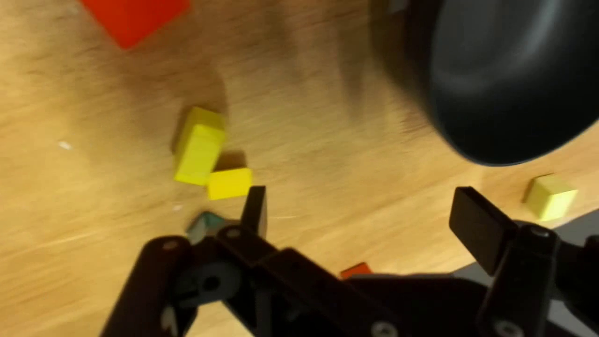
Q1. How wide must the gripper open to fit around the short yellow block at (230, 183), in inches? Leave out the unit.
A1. 1.1

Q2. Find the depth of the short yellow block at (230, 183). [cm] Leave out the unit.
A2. 22.3

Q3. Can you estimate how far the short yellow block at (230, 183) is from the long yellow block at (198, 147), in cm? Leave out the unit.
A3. 3.6

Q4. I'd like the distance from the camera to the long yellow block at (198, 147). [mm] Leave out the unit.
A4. 198

